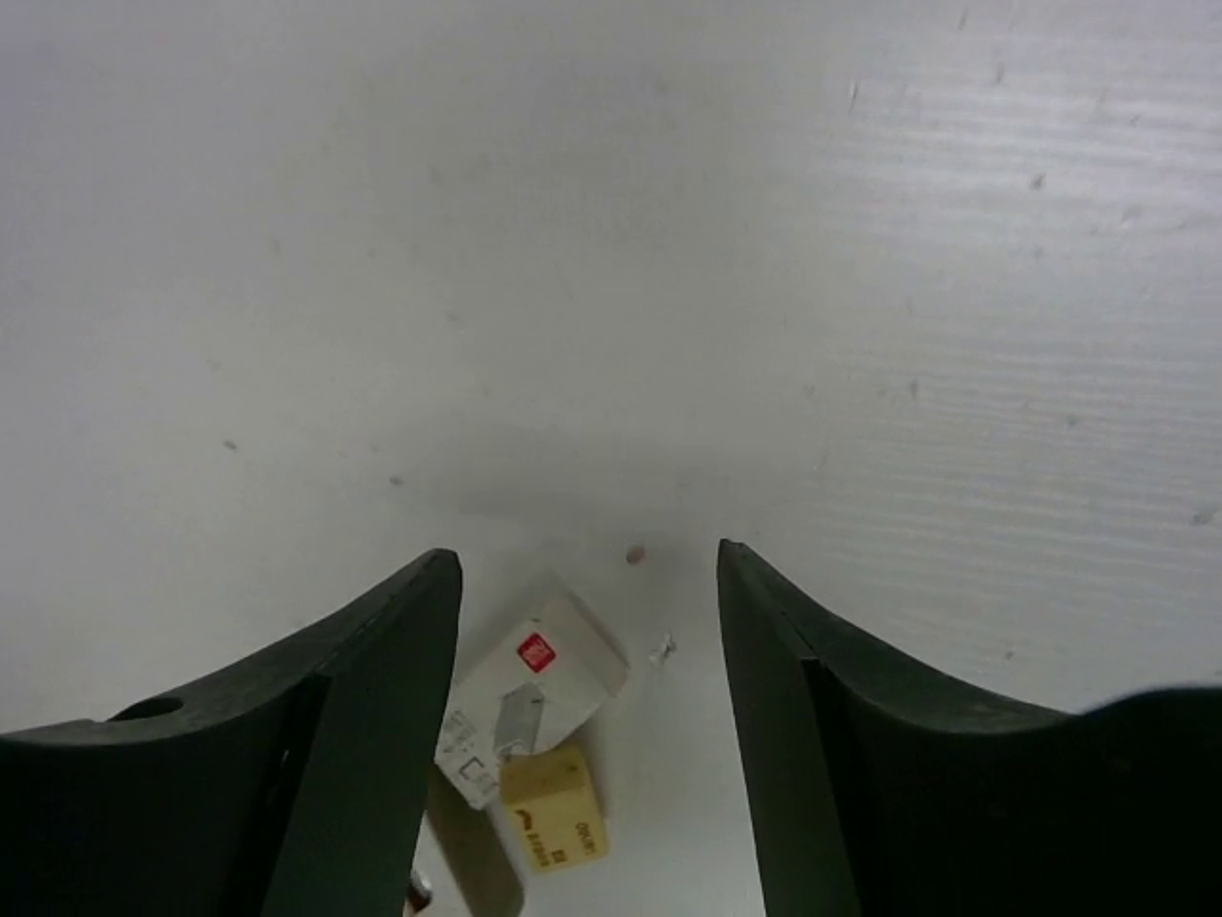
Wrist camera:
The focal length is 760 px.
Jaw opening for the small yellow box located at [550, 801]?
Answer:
About 0.8 inches.
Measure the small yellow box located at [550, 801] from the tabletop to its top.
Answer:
It stands 1.0 inches high.
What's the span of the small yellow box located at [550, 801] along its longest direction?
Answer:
I'd put the small yellow box located at [550, 801] at 1.2 inches.
